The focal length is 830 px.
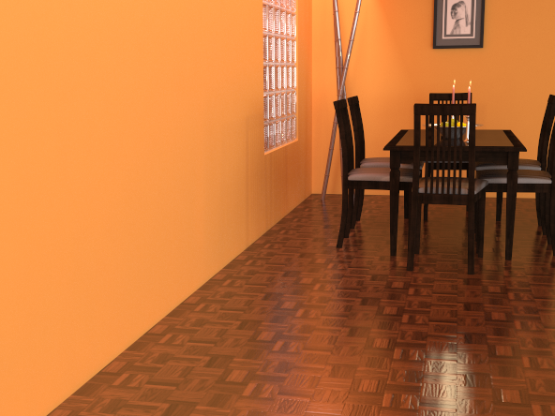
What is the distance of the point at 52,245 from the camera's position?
2355mm

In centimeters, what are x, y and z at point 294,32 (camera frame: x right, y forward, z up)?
(12, 586, 122)

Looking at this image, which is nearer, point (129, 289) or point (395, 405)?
point (395, 405)

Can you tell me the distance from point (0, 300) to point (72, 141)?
587mm

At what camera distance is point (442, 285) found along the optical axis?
12.3 feet

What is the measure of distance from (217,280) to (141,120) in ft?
3.63

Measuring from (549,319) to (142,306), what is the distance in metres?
1.56

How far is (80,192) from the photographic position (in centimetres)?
252

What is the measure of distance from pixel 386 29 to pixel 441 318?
11.6 ft

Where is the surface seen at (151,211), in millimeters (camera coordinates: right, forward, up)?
(-476, 3124, -13)

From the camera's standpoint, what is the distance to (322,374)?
2.65m

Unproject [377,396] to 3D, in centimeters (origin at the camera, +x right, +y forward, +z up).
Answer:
(30, 246, -56)

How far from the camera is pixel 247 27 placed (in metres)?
4.48

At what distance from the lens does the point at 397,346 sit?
2922 millimetres

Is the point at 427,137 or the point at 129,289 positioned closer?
the point at 129,289

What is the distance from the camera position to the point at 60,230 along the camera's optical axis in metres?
2.40

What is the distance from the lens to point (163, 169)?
325 centimetres

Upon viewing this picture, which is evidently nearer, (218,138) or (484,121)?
(218,138)

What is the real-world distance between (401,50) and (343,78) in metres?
0.55

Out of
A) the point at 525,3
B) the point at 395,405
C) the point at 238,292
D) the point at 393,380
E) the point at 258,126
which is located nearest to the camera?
the point at 395,405

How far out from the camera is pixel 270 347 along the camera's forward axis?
2.92 m

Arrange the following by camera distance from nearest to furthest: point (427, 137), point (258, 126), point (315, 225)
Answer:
point (427, 137), point (258, 126), point (315, 225)

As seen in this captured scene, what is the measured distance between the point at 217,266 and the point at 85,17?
5.68 feet
